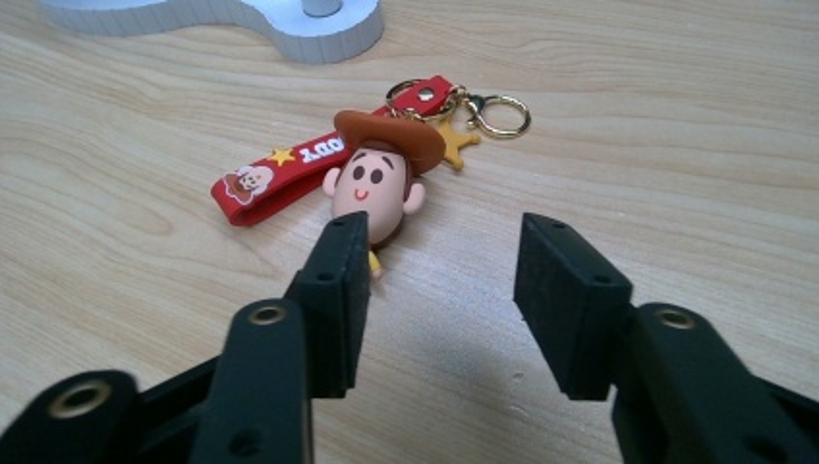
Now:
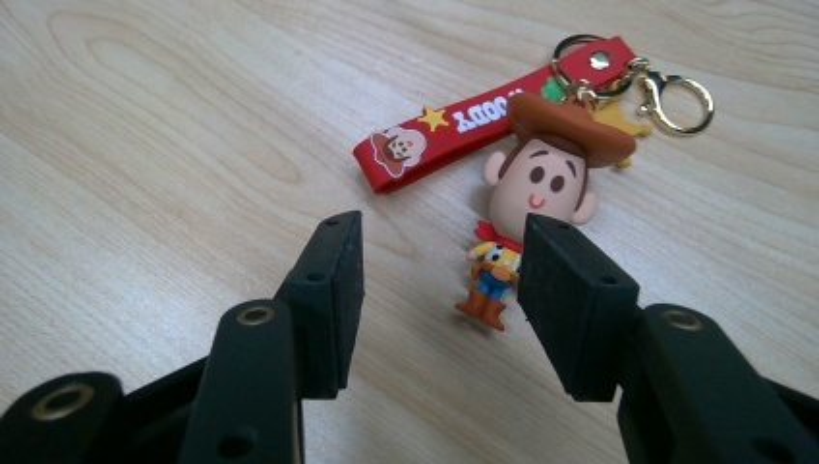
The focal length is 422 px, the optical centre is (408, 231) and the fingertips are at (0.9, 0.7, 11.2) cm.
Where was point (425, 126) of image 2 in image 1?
[274, 163]
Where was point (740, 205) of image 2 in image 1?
[569, 181]
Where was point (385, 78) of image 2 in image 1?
[249, 141]
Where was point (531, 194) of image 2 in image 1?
[356, 189]
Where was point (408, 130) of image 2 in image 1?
[257, 167]
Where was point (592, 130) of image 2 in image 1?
[399, 127]
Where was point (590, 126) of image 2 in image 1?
[394, 124]
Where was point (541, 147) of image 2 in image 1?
[361, 151]
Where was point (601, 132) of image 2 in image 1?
[409, 128]
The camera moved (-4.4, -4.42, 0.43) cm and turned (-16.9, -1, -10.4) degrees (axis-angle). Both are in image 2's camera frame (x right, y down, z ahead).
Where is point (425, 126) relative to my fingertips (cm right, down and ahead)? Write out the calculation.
Same point in image 1: (274, 163)
Lens distortion: small
Without the rotation = (274, 163) rotated by (16.9, 1, 10.4) degrees = (296, 0)
Disparity in x = 296 − 425 = -129 px
Pixels from centre = 296 − 408 = -112 px
Depth = (focal length × move right − pixels from centre × move ahead) ÷ disparity = (422 × (-4.4) − (-112) × 0.43) ÷ (-129) = (-1856.8 − (-48.16)) ÷ (-129) = -1808.64 ÷ (-129) = 14.0 cm
Right of the camera = (x − centre x) × depth ÷ focal length = (425 − 408) × 14.0 ÷ 422 = 0.6 cm
Down from the camera = (y − centre y) × depth ÷ focal length = (126 − 231) × 14.0 ÷ 422 = -3.5 cm
From the fingertips = (right, down, depth) − fingertips = (0.6, -3.5, 14.0) − (0.9, 0.7, 11.2) = (-0.3, -4.2, 2.8) cm
Is that point where the fingertips would close? no
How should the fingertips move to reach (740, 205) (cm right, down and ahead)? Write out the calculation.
Same point in image 1: (569, 181)
Lens distortion: small
Without the rotation = (569, 181) rotated by (16.9, 1, 10.4) degrees = (608, 81)
Disparity in x = 608 − 740 = -132 px
Pixels from centre = 608 − 408 = 200 px
Depth = (focal length × move right − pixels from centre × move ahead) ÷ disparity = (422 × (-4.4) − 200 × 0.43) ÷ (-132) = (-1856.8 − 86) ÷ (-132) = -1942.8 ÷ (-132) = 14.7 cm
Right of the camera ≈ 11.7 cm
Down from the camera ≈ -0.9 cm
From the fingertips = (right, down, depth) − fingertips = (11.7, -0.9, 14.7) − (0.9, 0.7, 11.2) = (10.8, -1.6, 3.5) cm
Is that point where the fingertips would close? no
